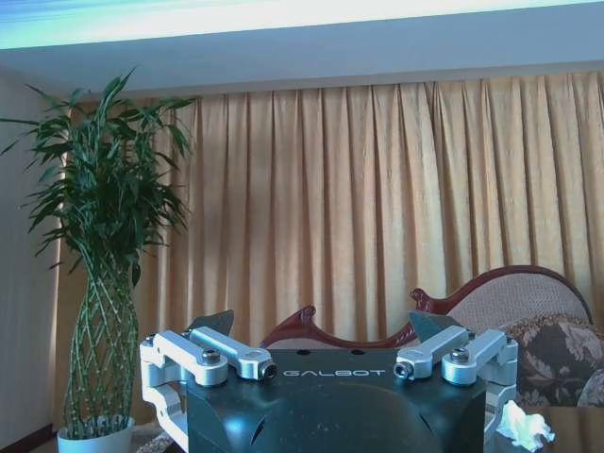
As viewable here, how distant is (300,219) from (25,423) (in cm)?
213.9

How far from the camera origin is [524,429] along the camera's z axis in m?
0.534

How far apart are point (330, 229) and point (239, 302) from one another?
0.783 m

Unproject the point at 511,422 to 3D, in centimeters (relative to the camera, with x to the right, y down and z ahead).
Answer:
(31.2, 28.6, 55.0)

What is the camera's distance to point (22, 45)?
76.35 inches

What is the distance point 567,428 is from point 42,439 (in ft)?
9.703

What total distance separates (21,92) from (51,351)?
5.607 feet

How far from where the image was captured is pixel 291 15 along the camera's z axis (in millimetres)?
1798

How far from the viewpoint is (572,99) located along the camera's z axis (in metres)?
2.451

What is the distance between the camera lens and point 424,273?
7.767 ft

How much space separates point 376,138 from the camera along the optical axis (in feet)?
8.292

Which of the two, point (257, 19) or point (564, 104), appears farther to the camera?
point (564, 104)

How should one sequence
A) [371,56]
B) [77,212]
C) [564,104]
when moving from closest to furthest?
1. [77,212]
2. [371,56]
3. [564,104]

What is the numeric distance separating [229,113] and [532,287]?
2.149 metres

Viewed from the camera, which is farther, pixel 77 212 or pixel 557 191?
pixel 557 191

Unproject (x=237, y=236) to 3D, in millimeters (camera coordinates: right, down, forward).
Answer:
(-449, 35, 2546)

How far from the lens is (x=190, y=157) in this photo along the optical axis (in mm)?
2625

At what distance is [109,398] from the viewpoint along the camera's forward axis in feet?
5.873

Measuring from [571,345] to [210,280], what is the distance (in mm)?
2008

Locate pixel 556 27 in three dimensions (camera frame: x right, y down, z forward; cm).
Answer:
(128.0, -102.9, 186.3)

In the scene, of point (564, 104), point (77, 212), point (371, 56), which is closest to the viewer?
point (77, 212)

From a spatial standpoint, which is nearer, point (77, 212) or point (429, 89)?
point (77, 212)

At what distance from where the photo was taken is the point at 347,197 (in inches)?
98.12
